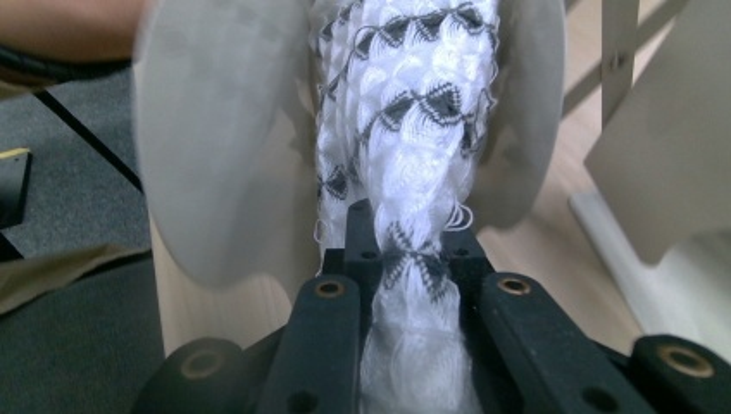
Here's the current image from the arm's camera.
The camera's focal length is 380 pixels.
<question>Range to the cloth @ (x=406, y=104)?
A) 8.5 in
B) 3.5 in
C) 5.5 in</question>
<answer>B</answer>
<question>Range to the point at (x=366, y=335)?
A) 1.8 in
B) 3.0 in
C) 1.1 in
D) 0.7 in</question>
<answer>B</answer>
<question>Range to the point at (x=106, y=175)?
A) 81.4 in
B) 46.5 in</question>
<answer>B</answer>
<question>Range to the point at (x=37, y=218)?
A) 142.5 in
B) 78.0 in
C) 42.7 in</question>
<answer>C</answer>
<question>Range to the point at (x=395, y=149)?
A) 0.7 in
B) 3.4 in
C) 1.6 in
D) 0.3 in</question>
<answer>B</answer>
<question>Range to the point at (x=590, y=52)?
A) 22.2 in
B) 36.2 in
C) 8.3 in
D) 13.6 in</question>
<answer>D</answer>
